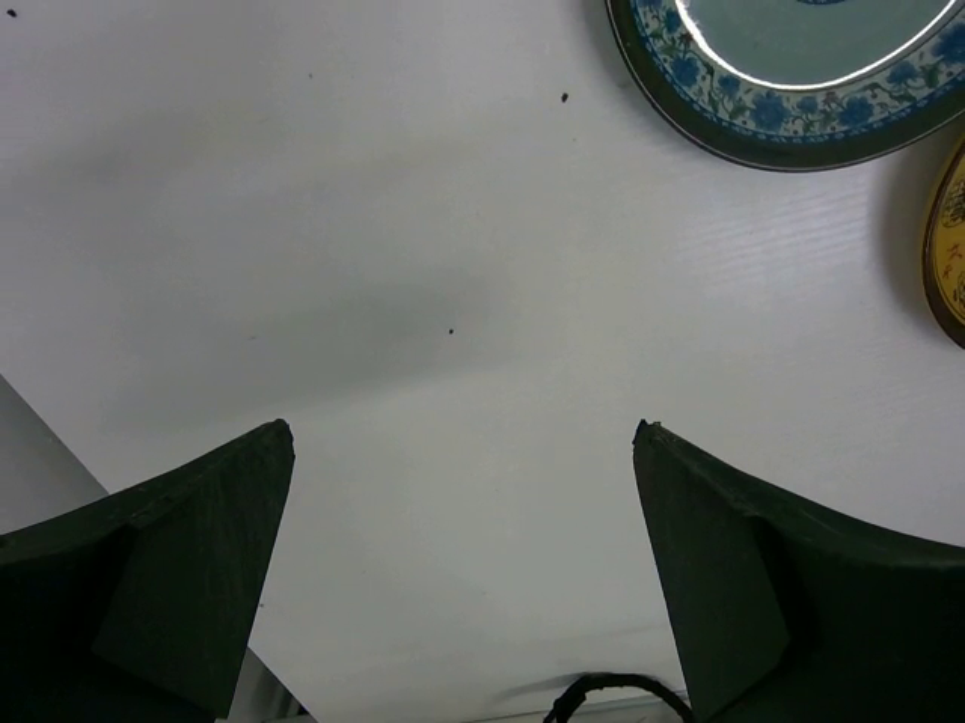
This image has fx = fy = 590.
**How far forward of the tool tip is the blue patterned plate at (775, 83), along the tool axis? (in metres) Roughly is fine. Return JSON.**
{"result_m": 0.12}

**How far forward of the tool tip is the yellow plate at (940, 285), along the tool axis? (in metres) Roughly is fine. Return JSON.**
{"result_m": 0.09}

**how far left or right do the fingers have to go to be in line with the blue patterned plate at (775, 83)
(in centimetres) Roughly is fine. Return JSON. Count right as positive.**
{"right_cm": 11}

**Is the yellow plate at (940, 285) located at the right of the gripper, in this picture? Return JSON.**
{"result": true}

